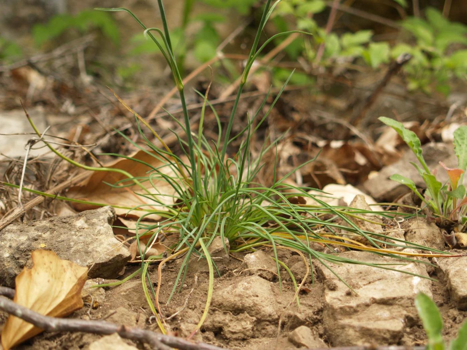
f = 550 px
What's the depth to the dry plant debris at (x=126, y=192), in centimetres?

46.0 cm

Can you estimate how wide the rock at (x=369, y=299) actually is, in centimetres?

6.9 cm

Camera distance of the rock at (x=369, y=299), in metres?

0.339 m

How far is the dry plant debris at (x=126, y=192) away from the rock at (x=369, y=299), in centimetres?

22.0 cm

